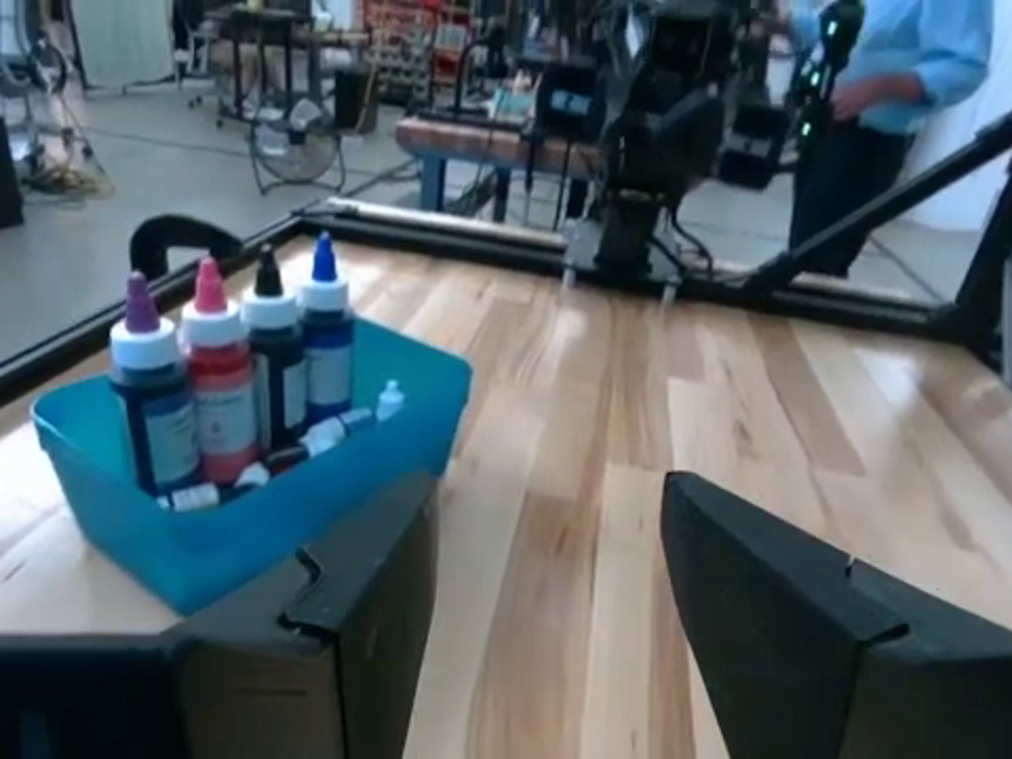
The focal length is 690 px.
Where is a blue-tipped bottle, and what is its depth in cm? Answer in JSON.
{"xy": [325, 313], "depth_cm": 39.2}
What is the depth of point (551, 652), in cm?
30.2
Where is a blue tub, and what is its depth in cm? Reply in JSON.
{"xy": [199, 551], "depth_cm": 26.0}
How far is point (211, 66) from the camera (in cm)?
435.7
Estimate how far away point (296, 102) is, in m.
4.00
